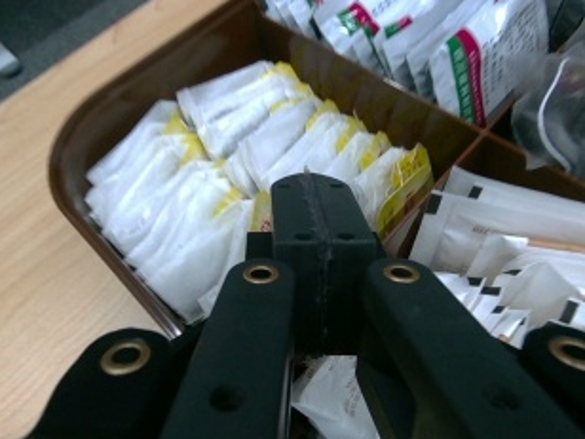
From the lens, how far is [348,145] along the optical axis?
0.177 m

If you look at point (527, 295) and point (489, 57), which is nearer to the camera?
point (527, 295)

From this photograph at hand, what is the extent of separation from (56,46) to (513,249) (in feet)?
5.439

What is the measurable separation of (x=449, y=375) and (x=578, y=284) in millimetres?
93

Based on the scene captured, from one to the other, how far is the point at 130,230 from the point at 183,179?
3.1 centimetres

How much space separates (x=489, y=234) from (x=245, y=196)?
0.309ft

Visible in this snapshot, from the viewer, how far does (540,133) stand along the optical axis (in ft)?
0.448

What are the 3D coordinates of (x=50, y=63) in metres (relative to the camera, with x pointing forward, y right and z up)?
(1.348, -0.813, 0.523)

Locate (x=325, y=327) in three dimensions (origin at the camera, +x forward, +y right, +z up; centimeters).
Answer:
(9.1, 0.7, -2.4)

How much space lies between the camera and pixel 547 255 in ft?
0.418

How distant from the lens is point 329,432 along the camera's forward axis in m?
0.111

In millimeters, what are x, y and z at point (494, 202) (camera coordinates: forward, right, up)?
(138, 66, 6)

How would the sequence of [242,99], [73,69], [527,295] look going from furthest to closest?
[73,69], [242,99], [527,295]

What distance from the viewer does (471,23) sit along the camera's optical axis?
0.530ft

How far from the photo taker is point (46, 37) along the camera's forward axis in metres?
1.425

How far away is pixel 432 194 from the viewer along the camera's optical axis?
0.140 metres

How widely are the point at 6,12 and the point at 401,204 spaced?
76.02 inches

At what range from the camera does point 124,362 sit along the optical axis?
6.1 cm

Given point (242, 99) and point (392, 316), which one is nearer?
point (392, 316)

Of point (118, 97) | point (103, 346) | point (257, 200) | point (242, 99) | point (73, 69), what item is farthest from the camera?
point (73, 69)

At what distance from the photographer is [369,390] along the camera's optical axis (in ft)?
0.269

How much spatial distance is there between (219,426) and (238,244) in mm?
110
